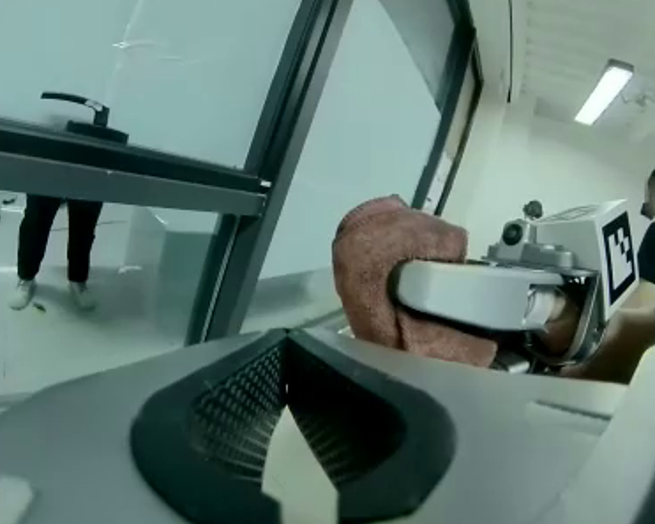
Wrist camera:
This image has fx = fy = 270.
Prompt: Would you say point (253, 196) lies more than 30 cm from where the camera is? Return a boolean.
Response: True

